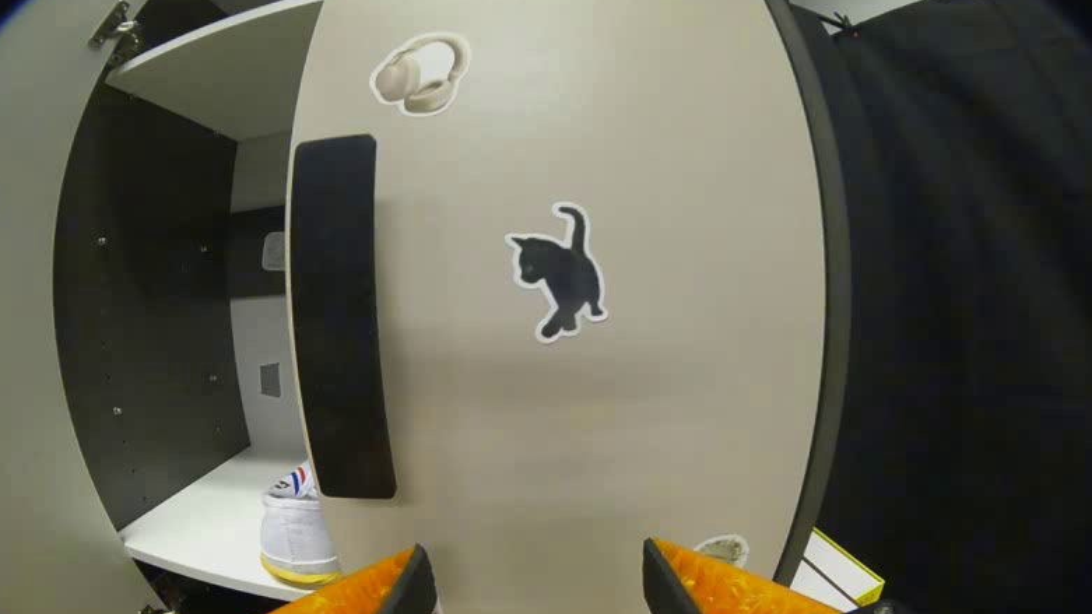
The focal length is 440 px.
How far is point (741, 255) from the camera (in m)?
0.194
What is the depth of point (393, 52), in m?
0.170
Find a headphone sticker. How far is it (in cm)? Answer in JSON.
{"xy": [421, 74], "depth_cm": 17.3}
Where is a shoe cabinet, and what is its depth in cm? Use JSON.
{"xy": [168, 274], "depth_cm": 38.4}
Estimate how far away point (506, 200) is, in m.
0.185
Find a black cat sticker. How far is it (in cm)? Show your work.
Position in the image: (559, 274)
Opposite edges: (518, 282), (598, 263)
Span in pixels = sqrt((598 - 518)^2 + (282 - 263)^2) = 82 px
Real span ≈ 3.7 cm
Depth = focal length * real span / span in pixels = 440 * 3.7 / 82 = 19.9 cm
